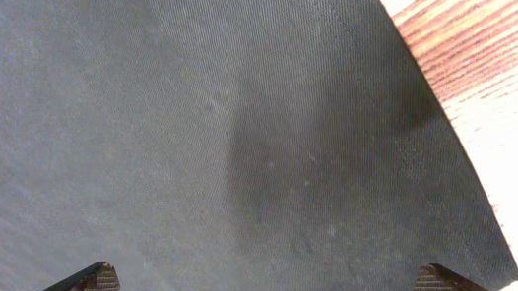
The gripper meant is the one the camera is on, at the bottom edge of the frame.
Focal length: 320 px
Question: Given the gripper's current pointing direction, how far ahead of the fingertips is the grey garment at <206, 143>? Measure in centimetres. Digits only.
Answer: 7.8

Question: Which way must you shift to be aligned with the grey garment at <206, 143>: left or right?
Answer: left

